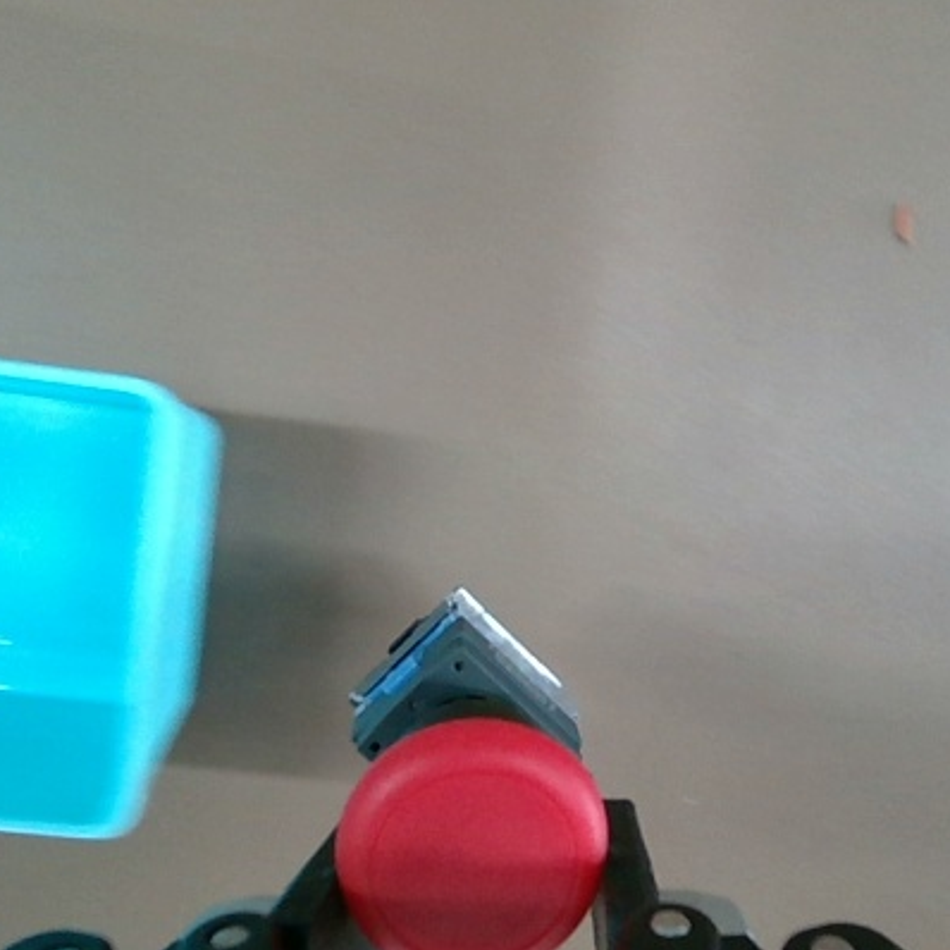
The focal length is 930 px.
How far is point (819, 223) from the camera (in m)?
0.288
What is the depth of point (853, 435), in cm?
29.5
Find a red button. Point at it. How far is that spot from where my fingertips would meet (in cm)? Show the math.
Where the fingertips would meet: pixel (488, 854), depth ≈ 16.4 cm
Red button: pixel (473, 834), depth ≈ 12.8 cm
Ahead = object depth − fingertip depth = 12.8 − 16.4 = -3.6 cm
Right of the fingertips ≈ 0.0 cm
Down from the fingertips ≈ -1.6 cm
Straight-line distance = √(ahead² + right² + down²) = √((-3.6)² + 0.0² + (-1.6)²) = 3.9 cm
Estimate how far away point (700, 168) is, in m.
0.283
